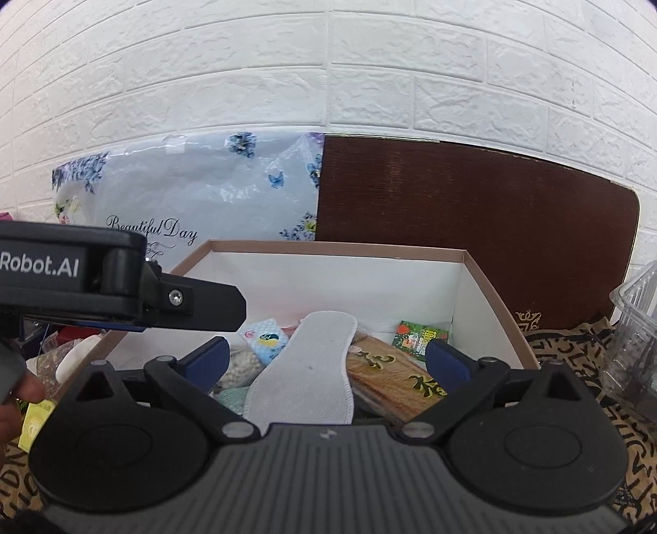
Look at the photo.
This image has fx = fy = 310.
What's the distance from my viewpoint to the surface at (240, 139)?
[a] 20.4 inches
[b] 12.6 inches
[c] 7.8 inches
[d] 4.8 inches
b
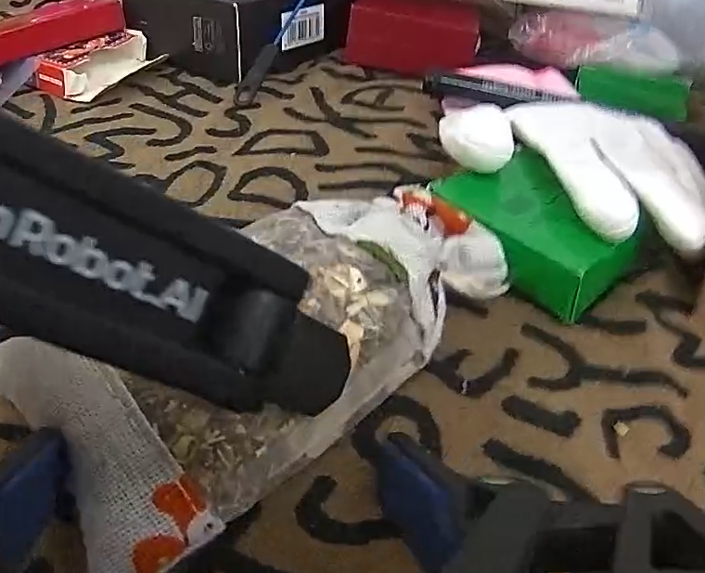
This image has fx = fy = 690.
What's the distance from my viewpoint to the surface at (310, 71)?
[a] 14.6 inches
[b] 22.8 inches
a
